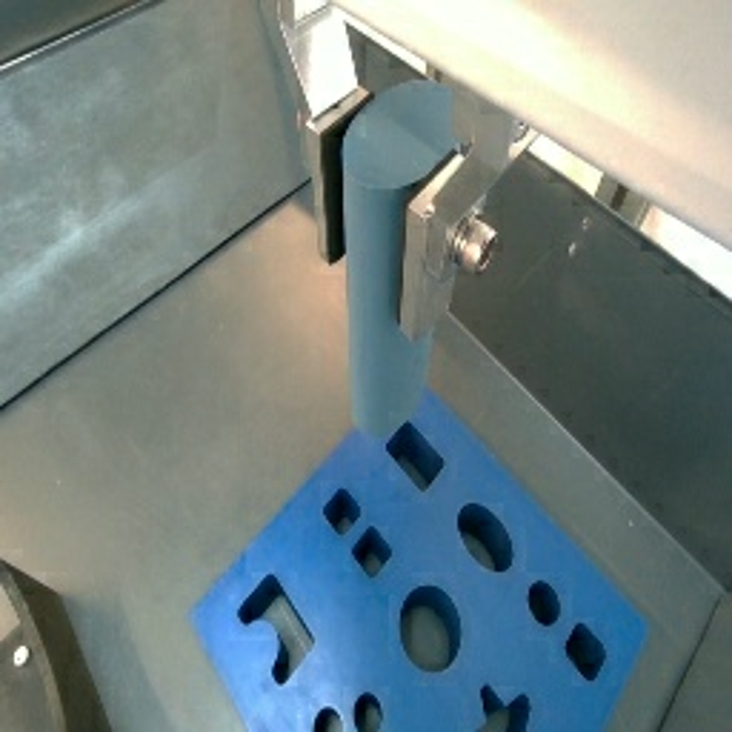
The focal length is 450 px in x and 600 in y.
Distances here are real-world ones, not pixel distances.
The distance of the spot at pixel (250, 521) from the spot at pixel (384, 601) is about 5.4 inches.
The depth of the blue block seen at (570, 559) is 12.8 inches.
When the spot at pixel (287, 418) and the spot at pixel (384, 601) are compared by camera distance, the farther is the spot at pixel (287, 418).
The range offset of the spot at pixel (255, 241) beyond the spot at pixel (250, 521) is 5.7 inches.
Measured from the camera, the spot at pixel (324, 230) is 5.6 inches away.
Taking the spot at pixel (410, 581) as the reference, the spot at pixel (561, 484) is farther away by 3.3 inches.
